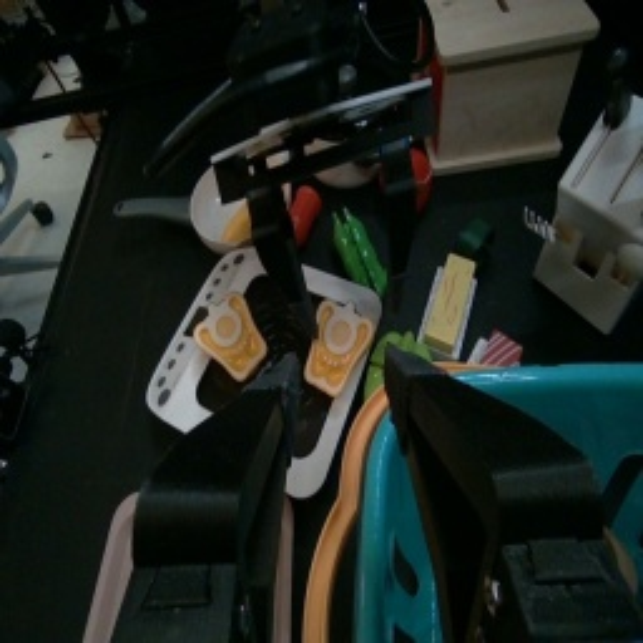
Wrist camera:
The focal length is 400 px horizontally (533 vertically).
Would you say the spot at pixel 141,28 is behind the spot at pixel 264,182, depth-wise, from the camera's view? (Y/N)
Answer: Y
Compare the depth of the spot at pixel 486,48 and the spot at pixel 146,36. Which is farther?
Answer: the spot at pixel 146,36
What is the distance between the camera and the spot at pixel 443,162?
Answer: about 46.5cm
